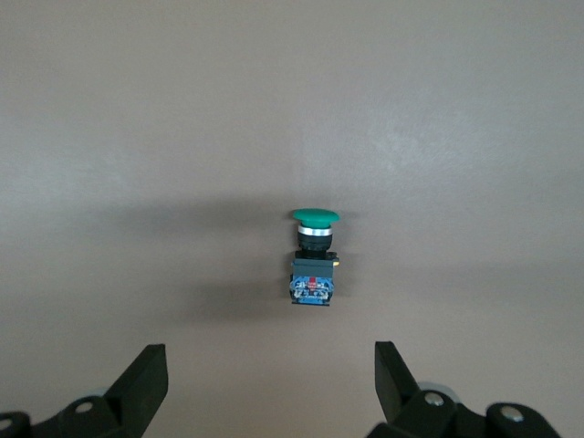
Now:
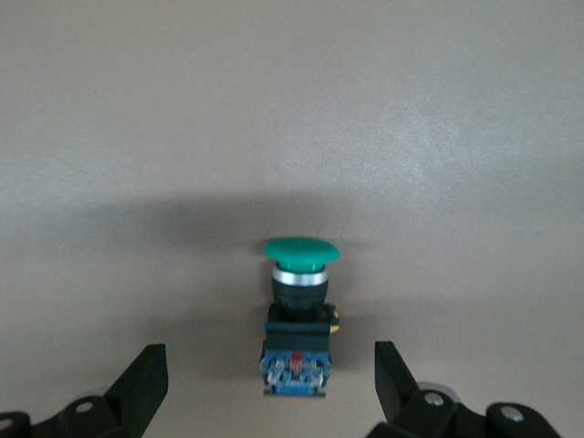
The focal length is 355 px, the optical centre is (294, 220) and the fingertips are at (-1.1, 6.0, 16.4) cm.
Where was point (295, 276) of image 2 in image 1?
[312, 230]
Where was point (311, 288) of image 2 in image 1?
[322, 238]
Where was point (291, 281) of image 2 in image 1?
[310, 233]
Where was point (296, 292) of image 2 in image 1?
[312, 240]
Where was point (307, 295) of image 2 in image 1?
[319, 241]
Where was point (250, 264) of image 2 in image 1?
[283, 225]
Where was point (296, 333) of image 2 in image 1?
[312, 266]
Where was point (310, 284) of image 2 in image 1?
[322, 235]
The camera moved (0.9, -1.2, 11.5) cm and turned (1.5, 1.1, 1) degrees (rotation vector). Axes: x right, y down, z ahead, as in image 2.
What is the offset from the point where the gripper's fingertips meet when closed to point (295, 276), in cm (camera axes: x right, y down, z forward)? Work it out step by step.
In image 1: (312, 230)
Lens distortion: small
With the camera's turn undone = (312, 230) rotated by (-1.5, -1.1, -1) degrees = (305, 239)
Parallax in y = 239 - 276 = -37 px
Pixels from centre = 239 - 220 = 19 px
Depth = (focal length · move down - pixels from centre · move ahead) / parallax = (355 · (-1.2) - 19 · 11.5) / (-37) = (-426 - 218.5) / (-37) = -644.5 / (-37) = 17.4 cm
Right of the camera = (x - centre x) · depth / focal length = (295 - 294) · 17.4 / 355 = 0.0 cm
Down from the camera = (y - centre y) · depth / focal length = (276 - 220) · 17.4 / 355 = 2.7 cm
Offset = (right, down, depth) - fingertips = (0.0, 2.7, 17.4) - (-1.1, 6.0, 16.4) = (1.1, -3.3, 1.0) cm
Between the fingers? no
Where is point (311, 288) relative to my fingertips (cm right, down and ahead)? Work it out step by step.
In image 1: (322, 238)
Lens distortion: small
With the camera's turn undone = (322, 238) rotated by (-1.5, -1.1, -1) degrees = (316, 247)
Parallax in y = 247 - 288 = -41 px
Pixels from centre = 247 - 220 = 27 px
Depth = (focal length · move down - pixels from centre · move ahead) / parallax = (355 · (-1.2) - 27 · 11.5) / (-41) = (-426 - 310.5) / (-41) = -736.5 / (-41) = 18.0 cm
Right of the camera = (x - centre x) · depth / focal length = (311 - 294) · 18.0 / 355 = 0.9 cm
Down from the camera = (y - centre y) · depth / focal length = (288 - 220) · 18.0 / 355 = 3.4 cm
Offset = (right, down, depth) - fingertips = (0.9, 3.4, 18.0) - (-1.1, 6.0, 16.4) = (2.0, -2.6, 1.6) cm
Between the fingers? no
